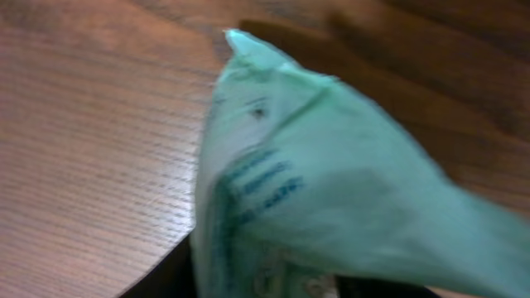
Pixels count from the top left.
State the gripper-frame displacement from the fingertips to the green packet located at column 328, row 199. Answer in centimeters. Roughly is fine. Spell it out.
two centimetres right; two centimetres up; zero centimetres forward
